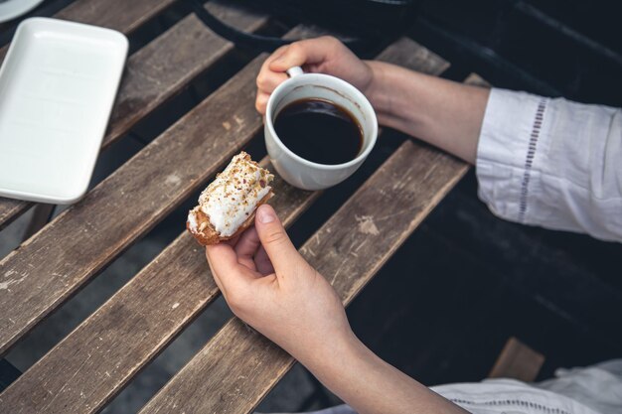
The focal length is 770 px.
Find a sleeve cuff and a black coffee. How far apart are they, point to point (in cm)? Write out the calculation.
Sleeve cuff: at (511, 152), depth ≈ 65.9 cm
Black coffee: at (319, 131), depth ≈ 63.0 cm
Difference in the image plane ≈ 16.4 cm
Depth difference = 65.9 − 63.0 = 2.9 cm
Total distance = √(difference in the image plane² + depth difference²) = √(16.4² + 2.9²) = 16.7 cm
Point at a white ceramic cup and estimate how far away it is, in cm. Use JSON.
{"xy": [321, 91], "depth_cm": 61.8}
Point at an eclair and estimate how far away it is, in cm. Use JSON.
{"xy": [230, 201], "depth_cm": 55.7}
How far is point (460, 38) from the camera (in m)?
0.82
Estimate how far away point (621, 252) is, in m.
0.82
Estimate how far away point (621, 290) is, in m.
0.85
